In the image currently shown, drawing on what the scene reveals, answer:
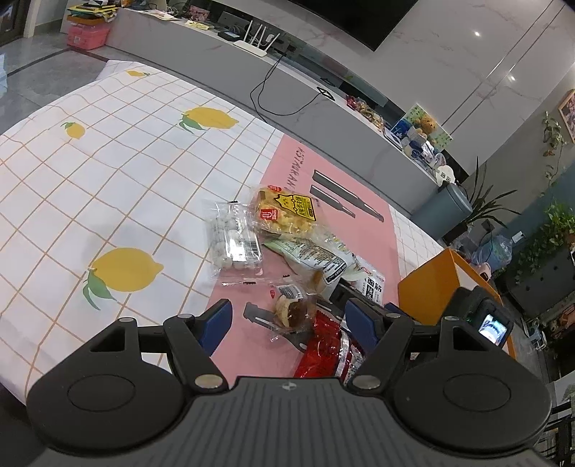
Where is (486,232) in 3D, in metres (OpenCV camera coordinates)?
(1.817, -0.069, 1.986)

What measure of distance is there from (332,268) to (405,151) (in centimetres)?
148.1

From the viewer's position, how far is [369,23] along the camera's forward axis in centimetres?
106.8

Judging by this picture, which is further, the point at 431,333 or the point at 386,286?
the point at 386,286

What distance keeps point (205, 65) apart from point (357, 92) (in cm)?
95.6

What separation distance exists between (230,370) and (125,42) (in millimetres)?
1928

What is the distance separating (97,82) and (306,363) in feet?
1.817

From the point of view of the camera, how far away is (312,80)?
1384mm

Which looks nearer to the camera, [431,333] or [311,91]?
[431,333]

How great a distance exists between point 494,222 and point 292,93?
206.0cm

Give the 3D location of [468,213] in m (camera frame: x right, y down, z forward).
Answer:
(1.096, -0.165, 1.372)

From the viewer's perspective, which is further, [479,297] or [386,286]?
[386,286]

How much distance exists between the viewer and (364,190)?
22.18 inches

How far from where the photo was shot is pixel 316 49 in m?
1.320

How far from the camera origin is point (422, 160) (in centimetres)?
151.8

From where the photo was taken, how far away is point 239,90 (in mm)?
1337

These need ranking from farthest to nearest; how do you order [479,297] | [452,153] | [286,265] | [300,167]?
[452,153] > [300,167] > [286,265] > [479,297]

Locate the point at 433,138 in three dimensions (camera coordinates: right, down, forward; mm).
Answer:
(984, -688, 1537)

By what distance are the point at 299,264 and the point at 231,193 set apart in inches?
5.37

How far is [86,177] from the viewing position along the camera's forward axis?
23.8 centimetres

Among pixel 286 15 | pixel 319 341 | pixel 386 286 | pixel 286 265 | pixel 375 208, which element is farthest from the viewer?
pixel 286 15

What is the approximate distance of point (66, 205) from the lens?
208mm

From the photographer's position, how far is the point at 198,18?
3.954ft
